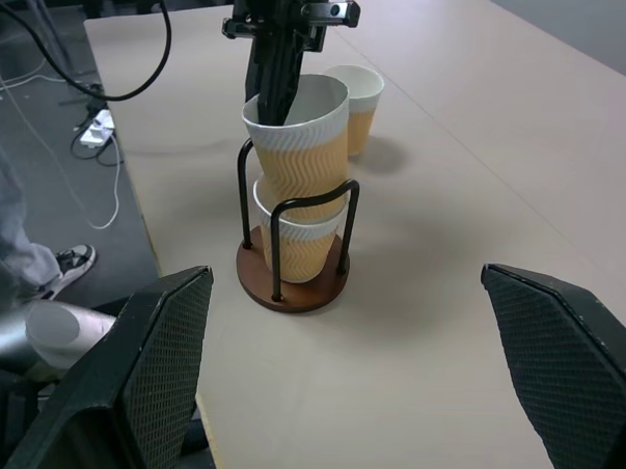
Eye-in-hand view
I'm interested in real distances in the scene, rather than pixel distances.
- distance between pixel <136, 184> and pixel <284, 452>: 30 centimeters
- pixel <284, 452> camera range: 27 centimeters
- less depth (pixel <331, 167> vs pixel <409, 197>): pixel <331, 167>
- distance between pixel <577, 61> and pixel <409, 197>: 50 centimeters
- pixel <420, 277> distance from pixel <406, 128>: 23 centimeters
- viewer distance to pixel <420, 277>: 37 centimeters
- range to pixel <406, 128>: 52 centimeters
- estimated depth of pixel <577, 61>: 69 centimeters
